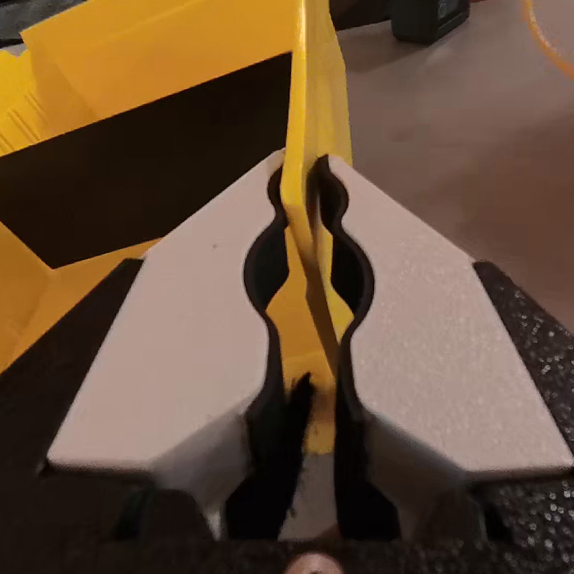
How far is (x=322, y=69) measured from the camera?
187 millimetres

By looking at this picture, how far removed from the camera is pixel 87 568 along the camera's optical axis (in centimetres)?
5.6

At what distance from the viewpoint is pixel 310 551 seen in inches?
2.23

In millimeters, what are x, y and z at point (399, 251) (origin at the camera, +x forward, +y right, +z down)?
(97, 20, -7)

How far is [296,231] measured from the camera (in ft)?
0.398

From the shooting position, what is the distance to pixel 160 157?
26.3 centimetres

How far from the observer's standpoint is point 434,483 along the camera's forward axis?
0.227ft

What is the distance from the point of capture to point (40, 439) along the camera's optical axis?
0.233 ft

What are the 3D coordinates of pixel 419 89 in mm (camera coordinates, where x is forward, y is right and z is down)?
(413, 107, -161)

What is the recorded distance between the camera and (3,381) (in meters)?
0.078

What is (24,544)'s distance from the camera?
0.203 feet
